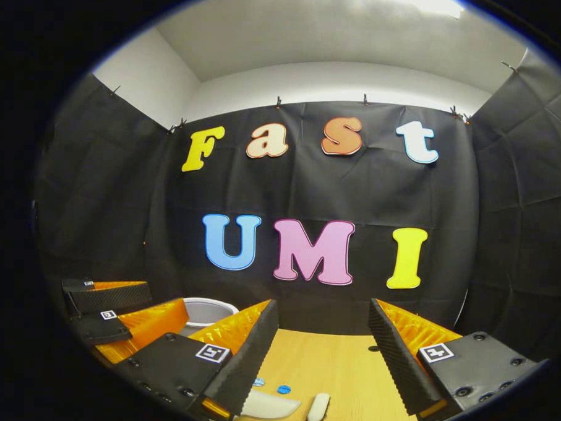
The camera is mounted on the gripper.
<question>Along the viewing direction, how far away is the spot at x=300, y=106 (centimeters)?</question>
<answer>113.1 centimeters.</answer>
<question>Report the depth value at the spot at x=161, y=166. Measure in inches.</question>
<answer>54.4 inches.</answer>
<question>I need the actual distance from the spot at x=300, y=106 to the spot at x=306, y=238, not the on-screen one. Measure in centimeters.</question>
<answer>94.2 centimeters.</answer>
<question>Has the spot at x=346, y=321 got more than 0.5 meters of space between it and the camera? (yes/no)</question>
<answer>Yes.</answer>
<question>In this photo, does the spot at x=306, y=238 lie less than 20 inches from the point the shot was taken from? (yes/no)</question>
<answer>No.</answer>
